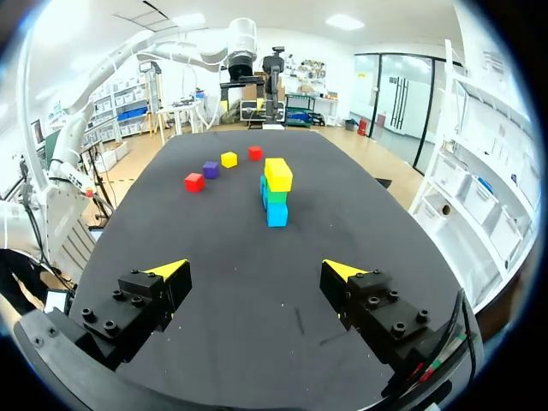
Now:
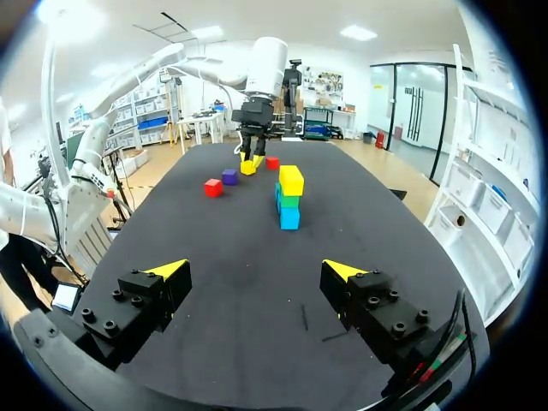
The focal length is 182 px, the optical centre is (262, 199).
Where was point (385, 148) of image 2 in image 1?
[368, 135]
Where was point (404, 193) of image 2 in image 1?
[389, 181]
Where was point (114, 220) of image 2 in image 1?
[96, 217]
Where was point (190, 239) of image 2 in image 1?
[174, 241]
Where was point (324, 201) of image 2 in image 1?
[312, 194]
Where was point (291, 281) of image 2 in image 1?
[283, 283]
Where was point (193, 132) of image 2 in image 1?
[172, 121]
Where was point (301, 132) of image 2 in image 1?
[282, 119]
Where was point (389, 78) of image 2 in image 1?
[373, 67]
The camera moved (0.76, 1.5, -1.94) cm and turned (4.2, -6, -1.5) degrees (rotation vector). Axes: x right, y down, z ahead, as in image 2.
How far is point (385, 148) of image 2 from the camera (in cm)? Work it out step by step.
In image 1: (368, 135)
Lens distortion: too large to triangulate
Estimated depth ≈ 375.2 cm
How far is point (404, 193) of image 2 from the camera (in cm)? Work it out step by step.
In image 1: (389, 181)
Lens distortion: too large to triangulate
Estimated depth ≈ 82.2 cm
